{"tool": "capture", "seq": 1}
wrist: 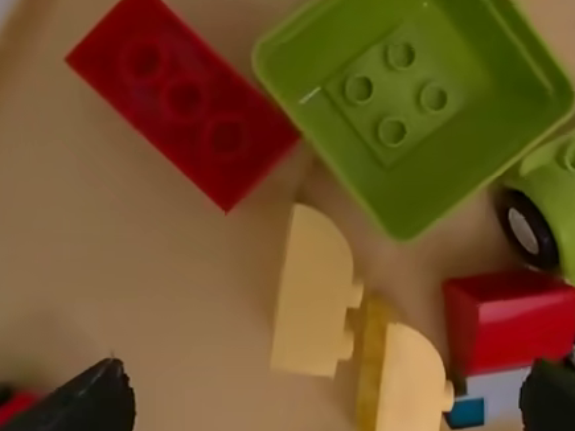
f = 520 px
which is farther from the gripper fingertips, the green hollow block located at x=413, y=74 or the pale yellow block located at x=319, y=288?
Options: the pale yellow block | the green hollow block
the green hollow block
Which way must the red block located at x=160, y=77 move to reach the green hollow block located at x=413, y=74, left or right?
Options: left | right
right
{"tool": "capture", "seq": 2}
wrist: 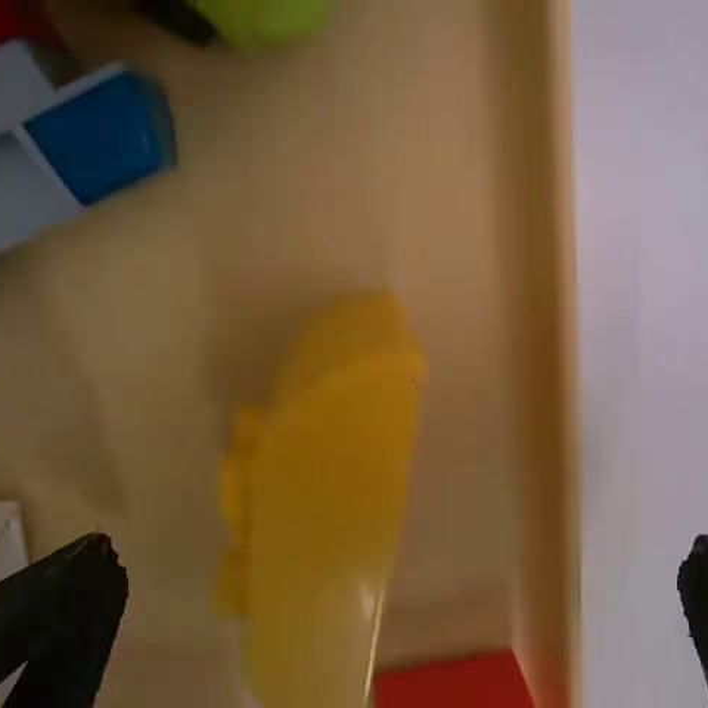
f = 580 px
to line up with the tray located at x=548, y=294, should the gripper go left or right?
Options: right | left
right
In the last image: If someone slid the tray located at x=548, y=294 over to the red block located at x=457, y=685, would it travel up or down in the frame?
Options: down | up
down
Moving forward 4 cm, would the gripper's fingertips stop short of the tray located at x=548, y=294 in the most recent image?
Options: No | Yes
No
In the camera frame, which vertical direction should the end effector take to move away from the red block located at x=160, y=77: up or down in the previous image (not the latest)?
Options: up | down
down
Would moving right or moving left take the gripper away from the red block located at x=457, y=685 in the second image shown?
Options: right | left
left
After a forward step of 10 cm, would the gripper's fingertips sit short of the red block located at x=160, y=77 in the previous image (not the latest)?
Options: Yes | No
No
